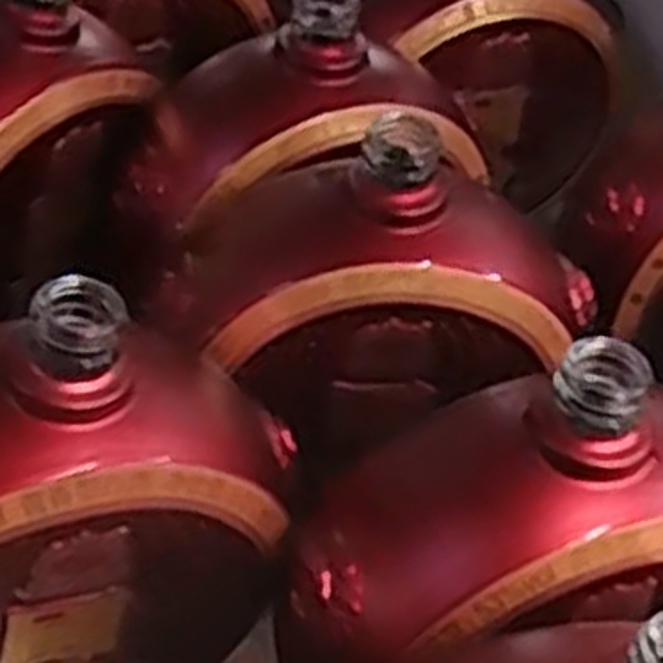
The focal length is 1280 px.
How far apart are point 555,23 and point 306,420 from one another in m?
0.209

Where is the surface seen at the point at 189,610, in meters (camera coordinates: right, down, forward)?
(-0.038, 0.075, 0.343)

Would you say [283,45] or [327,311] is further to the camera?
[283,45]

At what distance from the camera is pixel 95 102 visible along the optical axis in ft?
1.397

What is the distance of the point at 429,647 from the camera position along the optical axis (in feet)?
0.966

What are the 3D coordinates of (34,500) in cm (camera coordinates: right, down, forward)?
(-6.7, 3.8, 28.8)

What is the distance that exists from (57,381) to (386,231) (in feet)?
0.381

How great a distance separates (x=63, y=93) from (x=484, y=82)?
18.0 centimetres

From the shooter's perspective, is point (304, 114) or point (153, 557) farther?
point (304, 114)

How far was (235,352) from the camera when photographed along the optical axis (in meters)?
0.369

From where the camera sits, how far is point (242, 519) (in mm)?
325

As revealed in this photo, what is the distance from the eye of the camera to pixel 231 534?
325 mm

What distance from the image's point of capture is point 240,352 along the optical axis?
37.0 centimetres

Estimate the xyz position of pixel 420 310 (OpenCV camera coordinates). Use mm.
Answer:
(26, -6, 374)

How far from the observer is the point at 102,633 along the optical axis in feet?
1.094

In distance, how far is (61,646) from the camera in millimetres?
329

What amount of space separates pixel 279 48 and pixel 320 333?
11.0cm

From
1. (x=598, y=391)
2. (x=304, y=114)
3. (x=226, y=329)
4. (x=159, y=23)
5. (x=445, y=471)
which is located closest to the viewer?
(x=598, y=391)

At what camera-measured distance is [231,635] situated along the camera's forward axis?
1.173 ft

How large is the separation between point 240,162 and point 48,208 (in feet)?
0.235

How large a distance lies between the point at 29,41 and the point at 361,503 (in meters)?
0.191

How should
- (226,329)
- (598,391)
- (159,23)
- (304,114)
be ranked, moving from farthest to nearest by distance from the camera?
1. (159,23)
2. (304,114)
3. (226,329)
4. (598,391)

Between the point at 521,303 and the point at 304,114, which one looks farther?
the point at 304,114
